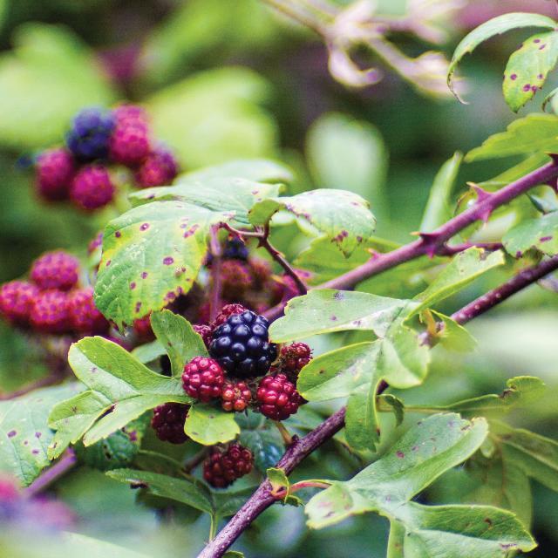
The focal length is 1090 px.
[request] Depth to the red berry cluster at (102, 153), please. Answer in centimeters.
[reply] 36.1cm.
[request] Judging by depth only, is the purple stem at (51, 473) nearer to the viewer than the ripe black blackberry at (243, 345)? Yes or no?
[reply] No.
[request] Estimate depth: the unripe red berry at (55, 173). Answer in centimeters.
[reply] 36.8cm.
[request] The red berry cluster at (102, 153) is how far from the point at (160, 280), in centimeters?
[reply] 12.1cm.
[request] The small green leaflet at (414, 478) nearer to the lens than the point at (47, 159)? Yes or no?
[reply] Yes.
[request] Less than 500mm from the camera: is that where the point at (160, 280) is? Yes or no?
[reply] Yes.
